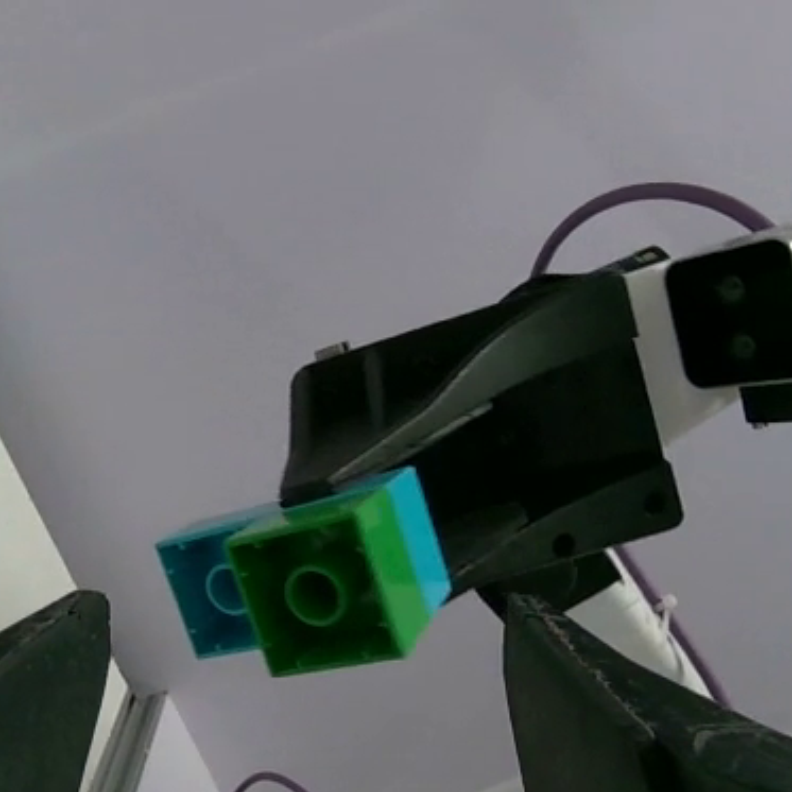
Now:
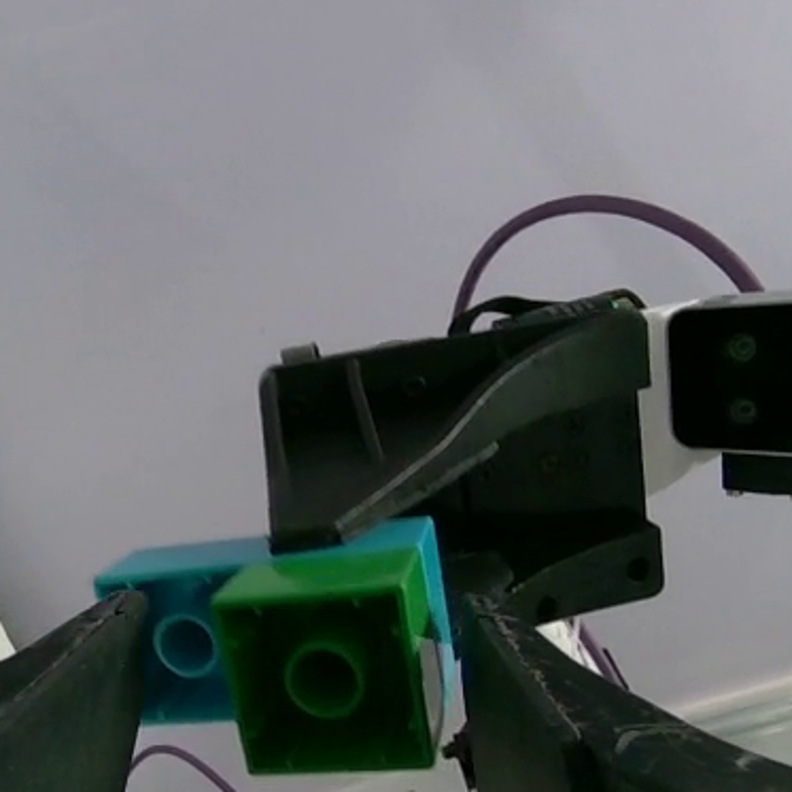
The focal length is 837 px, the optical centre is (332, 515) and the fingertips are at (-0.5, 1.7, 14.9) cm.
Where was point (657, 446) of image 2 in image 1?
[669, 392]
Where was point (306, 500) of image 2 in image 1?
[315, 464]
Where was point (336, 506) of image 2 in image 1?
[335, 465]
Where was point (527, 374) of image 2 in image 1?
[514, 339]
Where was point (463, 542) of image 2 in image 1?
[490, 499]
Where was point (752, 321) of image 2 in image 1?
[736, 263]
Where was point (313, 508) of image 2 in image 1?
[315, 468]
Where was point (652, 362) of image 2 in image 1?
[639, 312]
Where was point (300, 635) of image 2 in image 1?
[294, 562]
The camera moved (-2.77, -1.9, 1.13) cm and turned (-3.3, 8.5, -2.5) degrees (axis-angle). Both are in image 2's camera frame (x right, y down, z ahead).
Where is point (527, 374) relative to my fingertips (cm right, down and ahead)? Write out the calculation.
In image 1: (514, 339)
Lens distortion: small
Without the rotation = (514, 339) rotated by (3.3, -8.5, 2.5) degrees = (397, 298)
Shift in x = 397 - 527 = -130 px
Pixels from centre = 397 - 332 = 65 px
Depth = (focal length × move right - pixels from centre × move ahead) / shift = (837 × (-2.77) - 65 × 1.13) / (-130) = (-2318.49 - 73.45) / (-130) = -2391.94 / (-130) = 18.4 cm
Right of the camera = (x - centre x) × depth / focal length = (527 - 332) × 18.4 / 837 = 4.3 cm
Down from the camera = (y - centre y) × depth / focal length = (374 - 515) × 18.4 / 837 = -3.1 cm
Offset = (right, down, depth) - fingertips = (4.3, -3.1, 18.4) - (-0.5, 1.7, 14.9) = (4.8, -4.8, 3.5) cm
If I closed now, would that point be between the fingertips? no
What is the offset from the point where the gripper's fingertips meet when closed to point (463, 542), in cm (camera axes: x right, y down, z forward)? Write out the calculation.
In image 1: (490, 499)
Lens distortion: small
Without the rotation = (490, 499) rotated by (3.3, -8.5, 2.5) degrees = (366, 455)
Shift in x = 366 - 463 = -97 px
Pixels from centre = 366 - 332 = 34 px
Depth = (focal length × move right - pixels from centre × move ahead) / shift = (837 × (-2.77) - 34 × 1.13) / (-97) = (-2318.49 - 38.42) / (-97) = -2356.91 / (-97) = 24.3 cm
Right of the camera = (x - centre x) × depth / focal length = (463 - 332) × 24.3 / 837 = 3.8 cm
Down from the camera = (y - centre y) × depth / focal length = (542 - 515) × 24.3 / 837 = 0.8 cm
Offset = (right, down, depth) - fingertips = (3.8, 0.8, 24.3) - (-0.5, 1.7, 14.9) = (4.3, -0.9, 9.4) cm
If I closed now, would that point be between the fingertips? no
